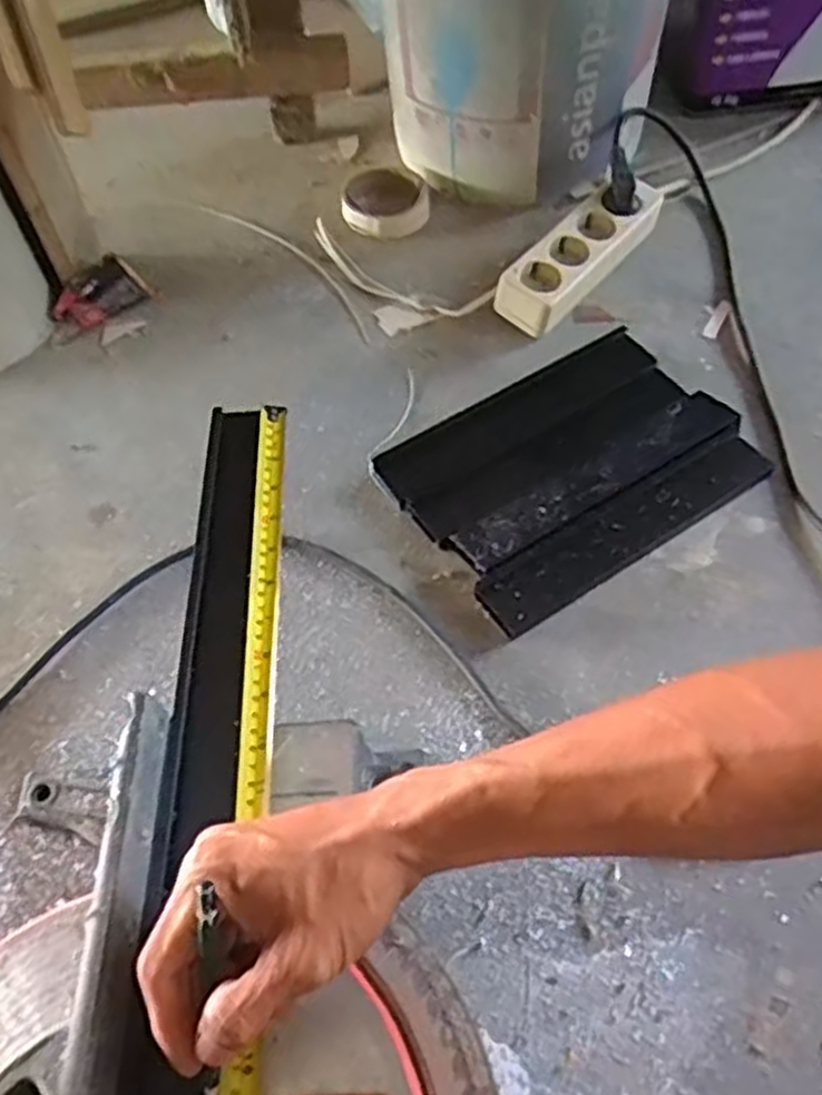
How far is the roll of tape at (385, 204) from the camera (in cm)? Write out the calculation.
Edge pixels: (340, 204), (430, 204)
True size ≈ 9.5 cm
Apparent size = 430 - 340 = 90 px
Focal length ≈ 850 px
Distance from the camera = focal length × true size / apparent size = 850 × 9.5 / 90 = 89.7 cm
